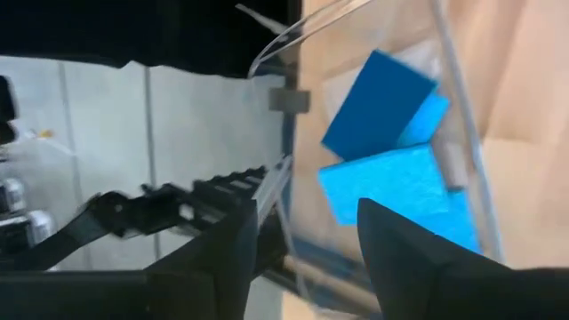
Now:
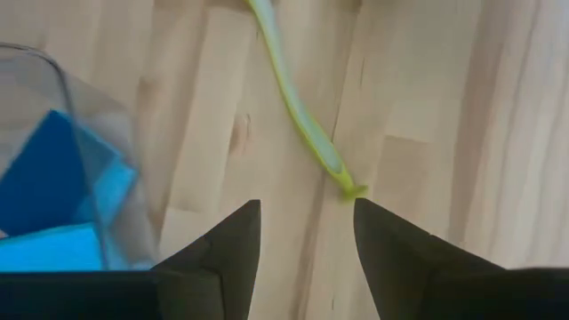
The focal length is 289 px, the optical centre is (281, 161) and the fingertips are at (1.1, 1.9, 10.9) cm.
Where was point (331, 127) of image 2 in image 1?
out of view
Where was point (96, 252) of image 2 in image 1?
[435, 172]
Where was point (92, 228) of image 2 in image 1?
[428, 149]
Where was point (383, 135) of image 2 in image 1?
out of view
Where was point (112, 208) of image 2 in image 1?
[426, 137]
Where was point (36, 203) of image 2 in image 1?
[365, 131]
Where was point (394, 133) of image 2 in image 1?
out of view
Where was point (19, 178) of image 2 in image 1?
[351, 110]
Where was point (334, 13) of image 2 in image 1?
out of view
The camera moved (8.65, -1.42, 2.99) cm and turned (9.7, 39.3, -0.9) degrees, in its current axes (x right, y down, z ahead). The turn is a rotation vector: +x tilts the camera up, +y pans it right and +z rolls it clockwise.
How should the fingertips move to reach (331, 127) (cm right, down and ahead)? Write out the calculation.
Same point in image 1: out of view, so can't triangulate
Depth: about 26.6 cm
Right of the camera = (x - centre x) * depth / focal length = (331 - 281) * 26.6 / 289 = 4.6 cm
Down from the camera = (y - centre y) * depth / focal length = (127 - 161) * 26.6 / 289 = -3.1 cm
Offset = (right, down, depth) - fingertips = (4.6, -3.1, 26.6) - (1.1, 1.9, 10.9) = (3.5, -5.0, 15.7) cm
Would closing now pinch that exact spot? no
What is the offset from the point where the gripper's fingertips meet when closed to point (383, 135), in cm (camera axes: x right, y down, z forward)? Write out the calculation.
Same point in image 1: out of view, so can't triangulate
Depth: about 26.7 cm
Right of the camera = (x - centre x) * depth / focal length = (383 - 281) * 26.7 / 289 = 9.4 cm
Down from the camera = (y - centre y) * depth / focal length = (135 - 161) * 26.7 / 289 = -2.4 cm
Offset = (right, down, depth) - fingertips = (9.4, -2.4, 26.7) - (1.1, 1.9, 10.9) = (8.3, -4.3, 15.8) cm
Would closing now pinch that exact spot? no
